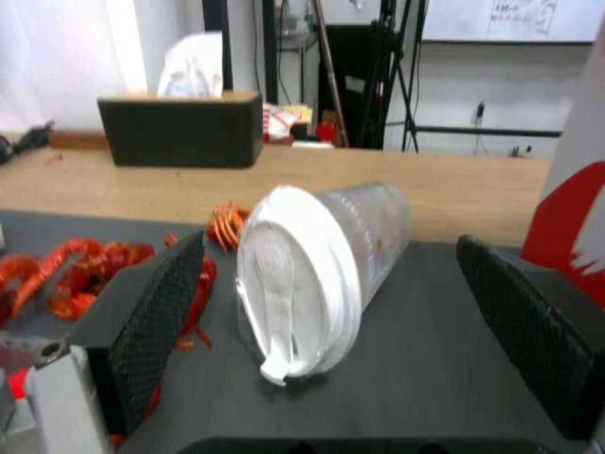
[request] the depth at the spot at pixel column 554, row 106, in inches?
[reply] approx. 89.3in
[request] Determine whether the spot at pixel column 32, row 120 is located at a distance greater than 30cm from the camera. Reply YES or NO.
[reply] YES
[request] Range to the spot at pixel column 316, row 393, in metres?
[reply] approx. 0.219m
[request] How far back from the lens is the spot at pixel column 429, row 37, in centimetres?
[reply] approx. 201.5cm
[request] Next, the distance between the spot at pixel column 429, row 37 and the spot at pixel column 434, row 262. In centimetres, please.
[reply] approx. 206.0cm
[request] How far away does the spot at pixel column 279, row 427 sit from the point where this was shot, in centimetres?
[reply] approx. 20.3cm
